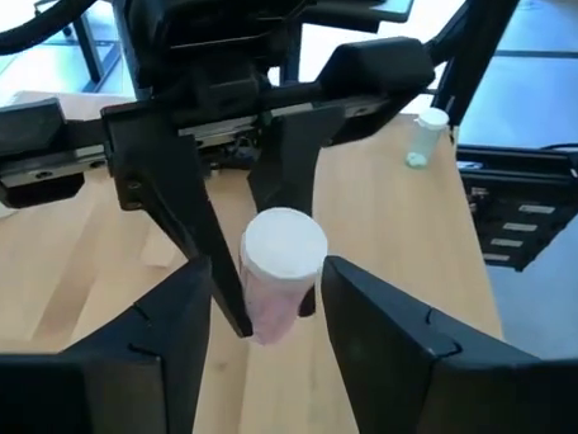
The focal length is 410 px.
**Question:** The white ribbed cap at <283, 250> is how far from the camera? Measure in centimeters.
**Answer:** Close to 13 cm.

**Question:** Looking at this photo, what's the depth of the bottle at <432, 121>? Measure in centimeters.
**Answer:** Its depth is about 40 cm.

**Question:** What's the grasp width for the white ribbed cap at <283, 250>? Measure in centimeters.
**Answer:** Around 3 cm, I'd say.

